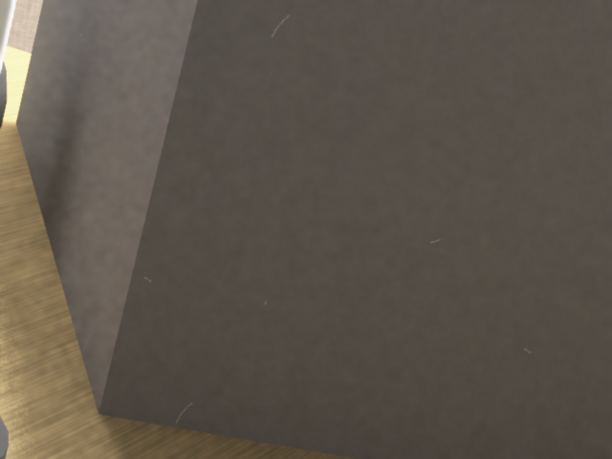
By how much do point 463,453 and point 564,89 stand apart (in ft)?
0.30

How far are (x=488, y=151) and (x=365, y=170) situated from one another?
0.03m

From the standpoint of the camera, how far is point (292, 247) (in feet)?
1.74

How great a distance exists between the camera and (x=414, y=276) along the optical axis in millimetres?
539

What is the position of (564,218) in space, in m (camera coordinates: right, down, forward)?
(0.062, -0.003, 0.543)

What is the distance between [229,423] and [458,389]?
5.6 cm

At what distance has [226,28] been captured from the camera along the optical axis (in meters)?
0.51

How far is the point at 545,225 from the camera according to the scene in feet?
1.78

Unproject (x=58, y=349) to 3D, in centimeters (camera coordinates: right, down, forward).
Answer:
(-6.3, 3.0, 57.4)

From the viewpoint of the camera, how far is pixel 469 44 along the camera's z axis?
52.6cm

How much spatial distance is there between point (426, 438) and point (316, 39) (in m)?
0.10

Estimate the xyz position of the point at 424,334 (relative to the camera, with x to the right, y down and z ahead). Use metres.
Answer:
(0.028, 0.025, 0.544)

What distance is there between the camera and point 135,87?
1.880ft

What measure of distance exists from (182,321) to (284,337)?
25 mm

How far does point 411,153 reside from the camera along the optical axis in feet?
1.74

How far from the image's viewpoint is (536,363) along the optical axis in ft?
1.81

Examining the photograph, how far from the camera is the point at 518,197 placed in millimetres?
539

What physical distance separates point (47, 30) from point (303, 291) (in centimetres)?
27.1
